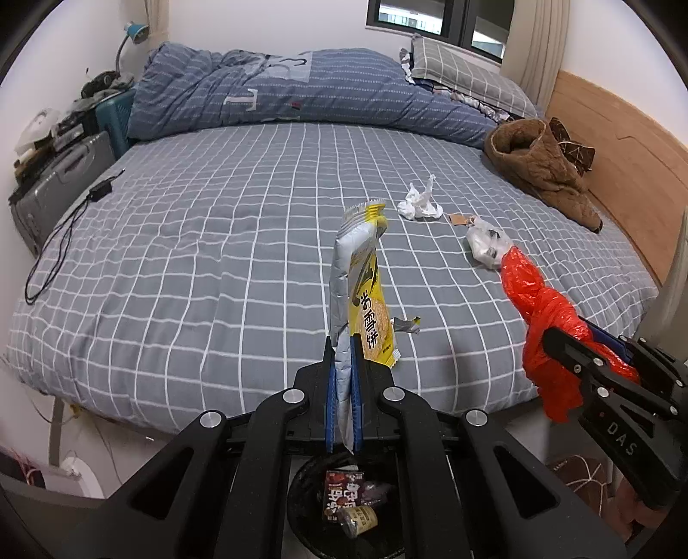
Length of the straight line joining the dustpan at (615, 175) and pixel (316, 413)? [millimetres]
not in this picture
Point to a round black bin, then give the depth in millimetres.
(301, 508), 374mm
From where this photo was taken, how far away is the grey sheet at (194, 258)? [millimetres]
344mm
